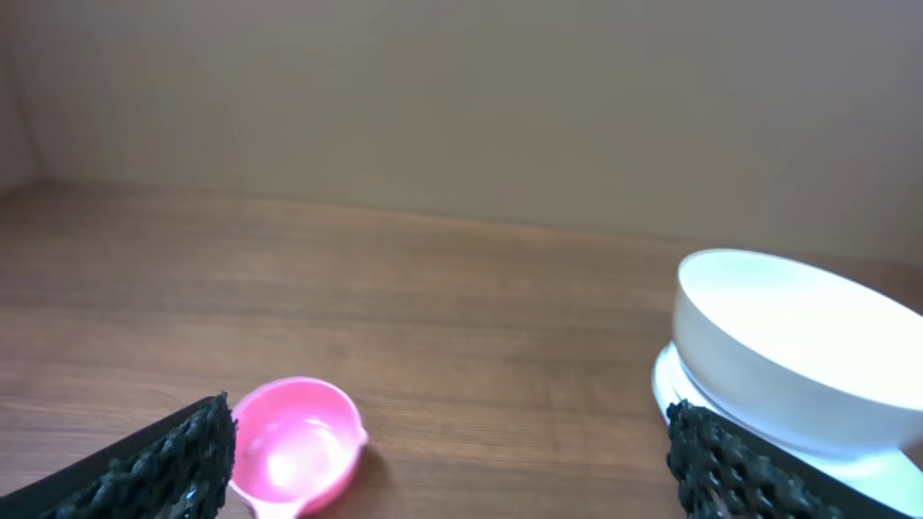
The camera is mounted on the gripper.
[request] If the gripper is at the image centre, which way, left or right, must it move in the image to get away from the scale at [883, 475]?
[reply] left
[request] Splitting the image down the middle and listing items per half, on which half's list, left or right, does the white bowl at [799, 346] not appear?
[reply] left
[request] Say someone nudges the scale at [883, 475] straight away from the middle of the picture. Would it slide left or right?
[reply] right
